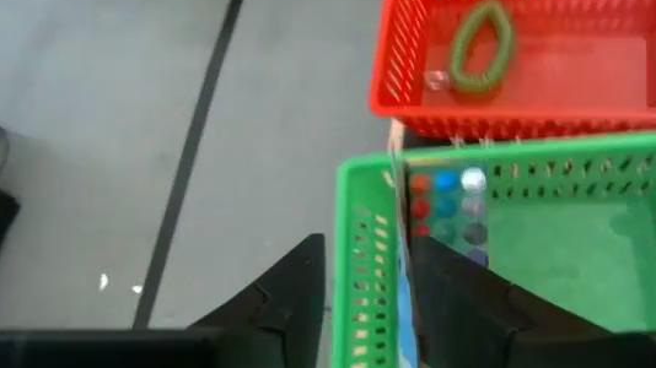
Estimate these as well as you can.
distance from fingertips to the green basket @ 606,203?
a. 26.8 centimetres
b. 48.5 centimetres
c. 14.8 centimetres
c

